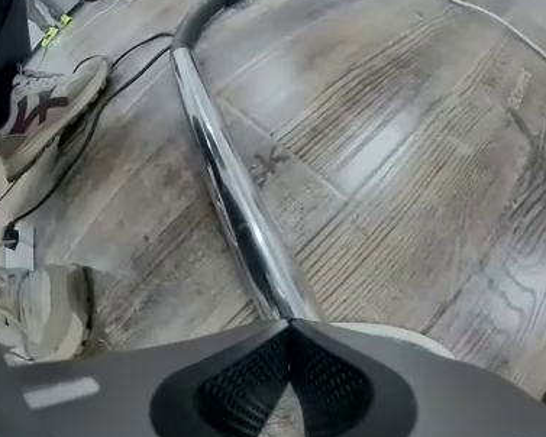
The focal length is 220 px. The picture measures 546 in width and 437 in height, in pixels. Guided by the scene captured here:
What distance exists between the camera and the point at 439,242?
5.37 inches

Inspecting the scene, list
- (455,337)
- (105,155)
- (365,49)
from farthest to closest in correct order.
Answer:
(105,155) → (365,49) → (455,337)

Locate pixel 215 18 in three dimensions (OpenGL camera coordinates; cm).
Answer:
(-11.0, 35.6, -30.7)

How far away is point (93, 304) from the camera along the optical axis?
20.6cm

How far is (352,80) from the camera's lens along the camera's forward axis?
193mm

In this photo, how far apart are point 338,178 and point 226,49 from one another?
25.2cm

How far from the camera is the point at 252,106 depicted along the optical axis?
21.4 cm

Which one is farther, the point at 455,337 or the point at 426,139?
the point at 426,139

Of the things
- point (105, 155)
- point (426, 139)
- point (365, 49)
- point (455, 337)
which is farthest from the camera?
point (105, 155)

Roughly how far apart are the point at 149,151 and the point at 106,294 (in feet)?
0.551

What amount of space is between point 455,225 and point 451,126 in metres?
0.094

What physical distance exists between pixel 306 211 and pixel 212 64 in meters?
0.246

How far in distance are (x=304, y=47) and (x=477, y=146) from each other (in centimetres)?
21.9

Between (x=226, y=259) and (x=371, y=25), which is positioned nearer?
(x=226, y=259)

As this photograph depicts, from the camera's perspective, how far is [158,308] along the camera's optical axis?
0.597 feet

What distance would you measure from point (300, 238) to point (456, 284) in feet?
0.403

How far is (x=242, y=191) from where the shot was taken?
16.9 cm

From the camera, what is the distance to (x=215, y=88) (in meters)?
0.239

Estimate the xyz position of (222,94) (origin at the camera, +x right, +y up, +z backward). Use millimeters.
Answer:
(-60, 142, -232)

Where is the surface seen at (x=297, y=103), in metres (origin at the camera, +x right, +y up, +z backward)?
(0.023, 0.114, -0.201)

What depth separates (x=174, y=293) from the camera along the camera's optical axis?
0.182 metres

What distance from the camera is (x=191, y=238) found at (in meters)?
0.191

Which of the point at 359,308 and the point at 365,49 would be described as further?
the point at 365,49
